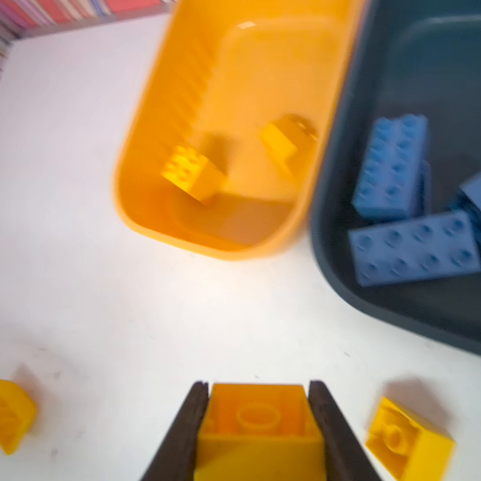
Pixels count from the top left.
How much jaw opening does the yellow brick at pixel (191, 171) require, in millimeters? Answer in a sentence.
To grasp the yellow brick at pixel (191, 171), the gripper must open about 32 mm.

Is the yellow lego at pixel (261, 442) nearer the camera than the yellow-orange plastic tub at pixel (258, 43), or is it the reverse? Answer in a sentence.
Between the yellow lego at pixel (261, 442) and the yellow-orange plastic tub at pixel (258, 43), the lens is nearest to the yellow lego.

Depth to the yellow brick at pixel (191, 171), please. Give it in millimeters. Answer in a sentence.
The range from the camera to the yellow brick at pixel (191, 171) is 247 mm.

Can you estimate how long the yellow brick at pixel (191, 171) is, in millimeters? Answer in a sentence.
Measured along its longest side, the yellow brick at pixel (191, 171) is about 49 mm.

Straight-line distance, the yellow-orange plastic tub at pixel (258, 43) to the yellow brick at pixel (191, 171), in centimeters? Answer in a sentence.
A straight line from the yellow-orange plastic tub at pixel (258, 43) to the yellow brick at pixel (191, 171) would be 15 cm long.

